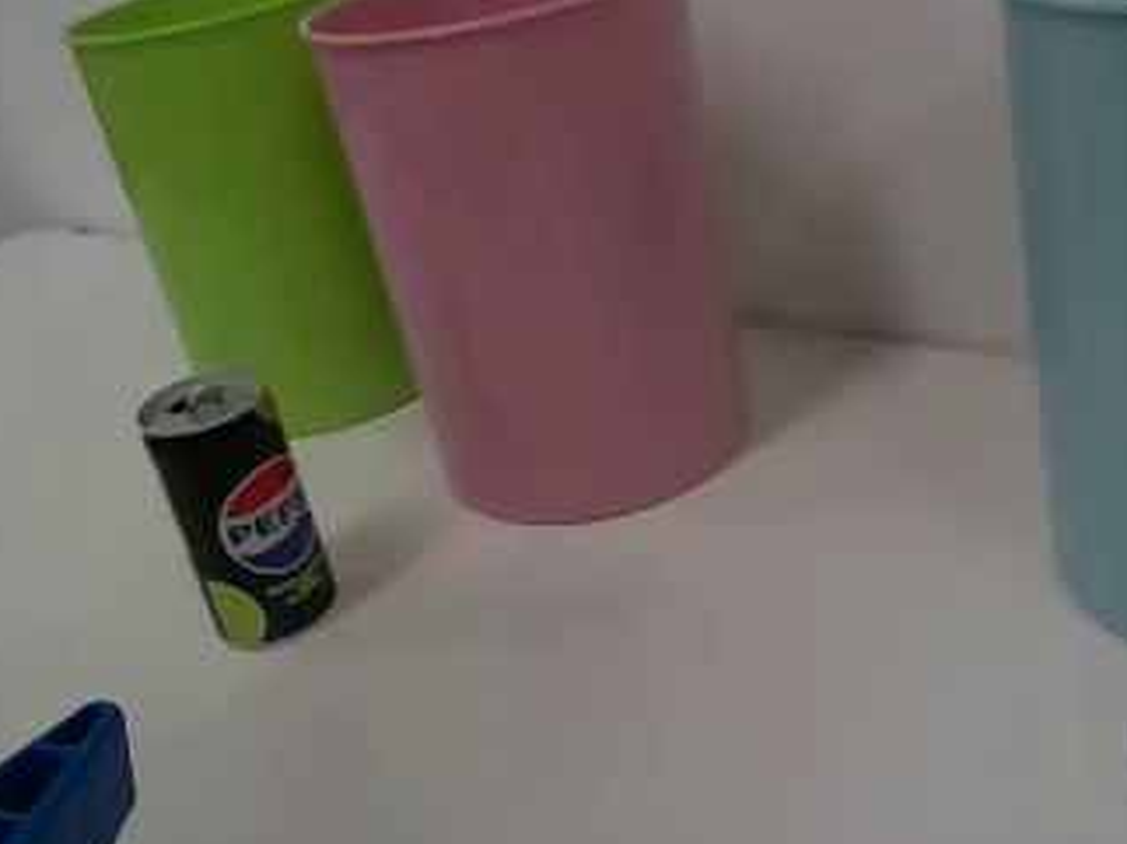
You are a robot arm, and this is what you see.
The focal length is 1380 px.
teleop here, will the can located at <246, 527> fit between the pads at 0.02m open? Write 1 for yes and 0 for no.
0
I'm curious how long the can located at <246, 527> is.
about 0.113m
